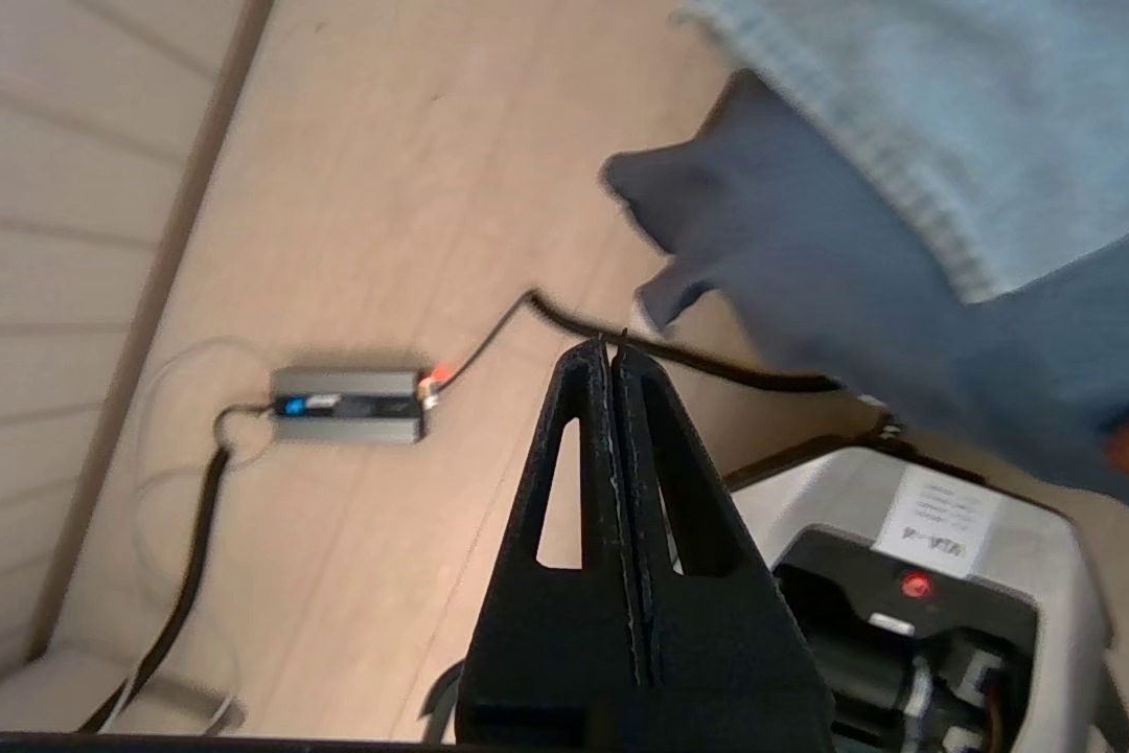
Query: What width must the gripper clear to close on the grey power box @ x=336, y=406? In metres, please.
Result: Approximately 0.111 metres.
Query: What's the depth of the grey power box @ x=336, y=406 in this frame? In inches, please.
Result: The depth is 41.8 inches.
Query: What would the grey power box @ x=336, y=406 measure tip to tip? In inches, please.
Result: I'd guess 9.3 inches.
